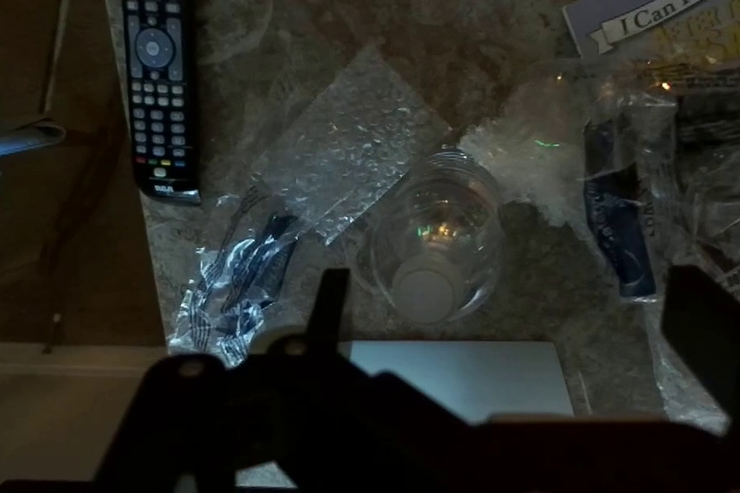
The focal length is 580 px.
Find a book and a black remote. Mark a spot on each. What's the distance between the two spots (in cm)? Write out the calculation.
Book: pixel (717, 1), depth ≈ 36.1 cm
Black remote: pixel (154, 49), depth ≈ 39.6 cm
Gap in the image plane ≈ 36.3 cm
Depth gap = 39.6 - 36.1 = 3.5 cm
Total distance = √(gap in the image plane² + depth gap²) = √(36.3² + 3.5²) = 36.5 cm
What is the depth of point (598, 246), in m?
0.356
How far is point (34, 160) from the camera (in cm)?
109.7
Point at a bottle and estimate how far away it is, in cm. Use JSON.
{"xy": [439, 240], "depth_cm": 26.0}
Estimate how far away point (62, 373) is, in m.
1.192
